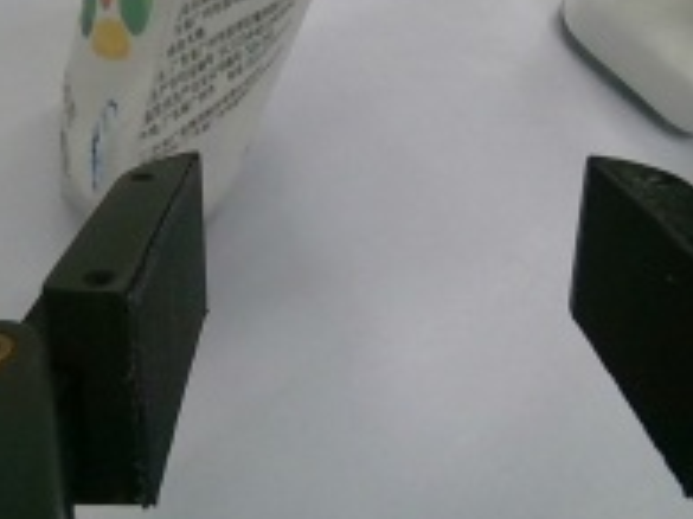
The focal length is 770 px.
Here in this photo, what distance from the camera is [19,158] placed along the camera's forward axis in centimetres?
18.9

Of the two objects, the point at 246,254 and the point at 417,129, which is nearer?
the point at 246,254

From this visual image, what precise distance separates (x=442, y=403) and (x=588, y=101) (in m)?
0.13

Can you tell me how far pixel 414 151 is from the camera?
0.23 meters

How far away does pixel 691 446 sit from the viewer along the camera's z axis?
8.3 cm

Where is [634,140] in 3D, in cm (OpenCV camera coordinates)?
(9.7, -4.1, 26.2)

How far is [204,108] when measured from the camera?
0.16m

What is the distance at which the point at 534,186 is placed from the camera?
23.9cm

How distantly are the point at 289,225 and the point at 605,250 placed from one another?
0.380ft

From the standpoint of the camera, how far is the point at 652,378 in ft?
0.30

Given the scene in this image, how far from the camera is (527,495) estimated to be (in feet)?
0.63

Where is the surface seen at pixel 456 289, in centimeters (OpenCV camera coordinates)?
(3.0, 0.8, 21.2)

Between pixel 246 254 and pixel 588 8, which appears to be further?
pixel 588 8

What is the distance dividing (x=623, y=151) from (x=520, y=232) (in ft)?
0.19

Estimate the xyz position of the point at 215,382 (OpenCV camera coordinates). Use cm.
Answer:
(-3.1, 2.8, 18.0)

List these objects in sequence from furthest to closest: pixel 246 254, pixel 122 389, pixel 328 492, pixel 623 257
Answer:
pixel 246 254, pixel 328 492, pixel 623 257, pixel 122 389

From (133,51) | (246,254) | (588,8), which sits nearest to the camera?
(133,51)

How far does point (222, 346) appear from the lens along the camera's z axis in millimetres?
185

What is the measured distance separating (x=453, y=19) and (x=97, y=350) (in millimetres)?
217

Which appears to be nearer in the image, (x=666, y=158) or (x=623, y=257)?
(x=623, y=257)

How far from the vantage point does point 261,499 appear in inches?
6.78

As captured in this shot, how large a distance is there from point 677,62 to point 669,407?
19.4 cm

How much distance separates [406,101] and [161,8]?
0.12 metres
